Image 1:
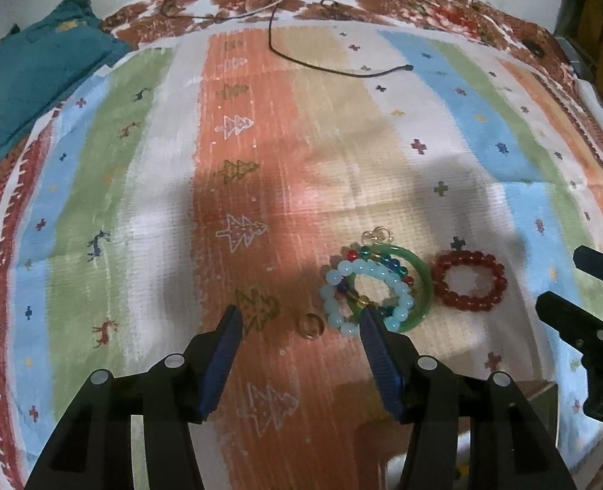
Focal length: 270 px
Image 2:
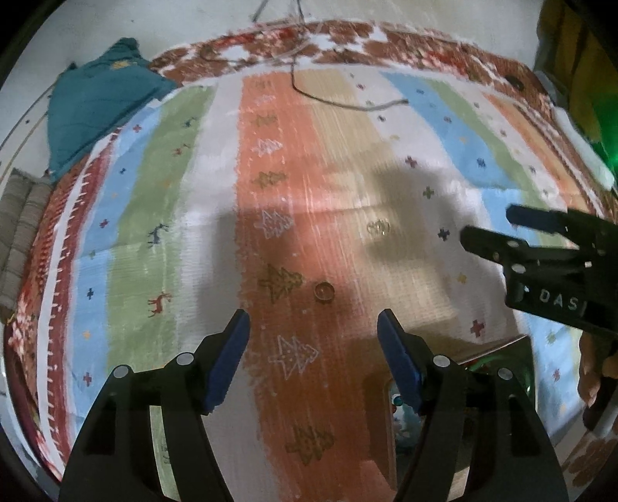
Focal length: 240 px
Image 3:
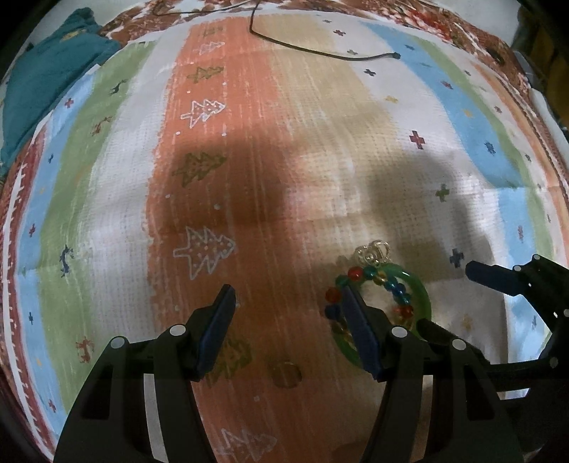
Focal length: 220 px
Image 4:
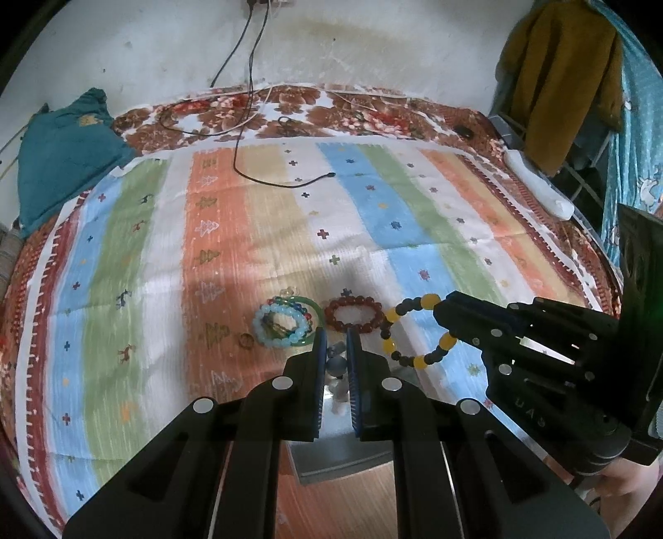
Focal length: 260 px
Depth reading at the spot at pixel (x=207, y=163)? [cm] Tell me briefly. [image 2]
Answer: Looks like 28.6 cm.
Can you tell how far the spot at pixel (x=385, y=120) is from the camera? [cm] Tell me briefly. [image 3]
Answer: Its depth is about 16.8 cm.
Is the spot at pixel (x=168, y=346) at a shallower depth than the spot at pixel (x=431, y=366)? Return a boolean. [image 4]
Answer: True
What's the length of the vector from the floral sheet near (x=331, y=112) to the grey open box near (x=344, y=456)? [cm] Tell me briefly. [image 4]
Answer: I'd say 88.6 cm.
